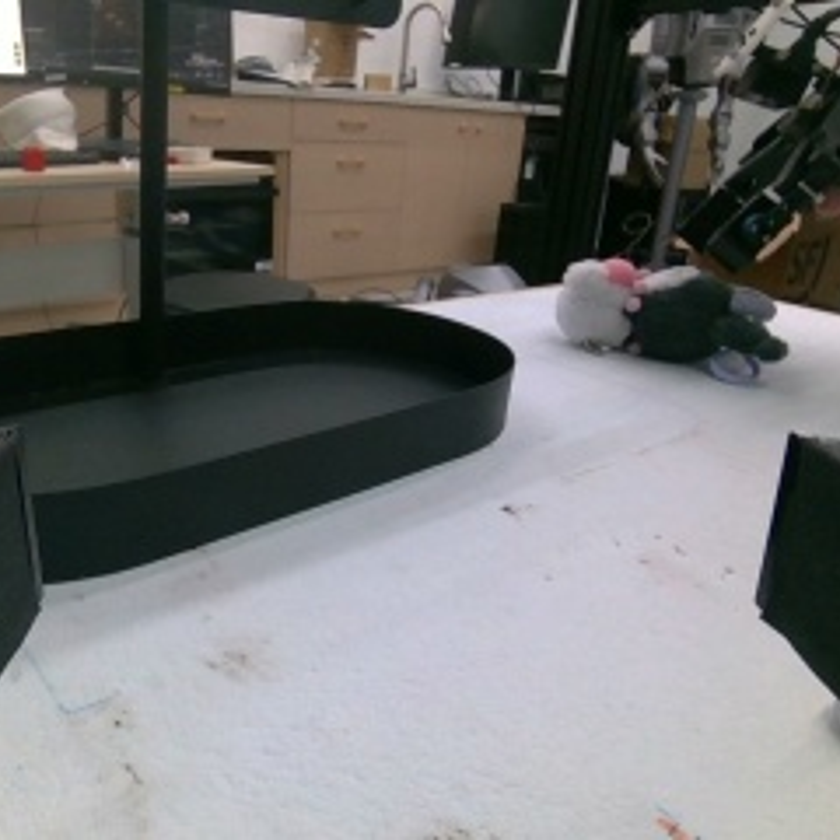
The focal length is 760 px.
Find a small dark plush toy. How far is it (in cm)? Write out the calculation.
Pixel: (673, 316)
Opposite edges: (664, 358), (686, 266)
Size in the image = sqrt((686 - 664)**2 + (358 - 266)**2) = 95 px
Physical size ~ 5.6 cm
Distance from the camera = focal length * physical size / size in the image = 760 * 5.6 / 95 = 44.8 cm
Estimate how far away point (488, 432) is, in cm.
33.0
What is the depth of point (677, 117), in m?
3.244
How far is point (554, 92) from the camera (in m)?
3.539
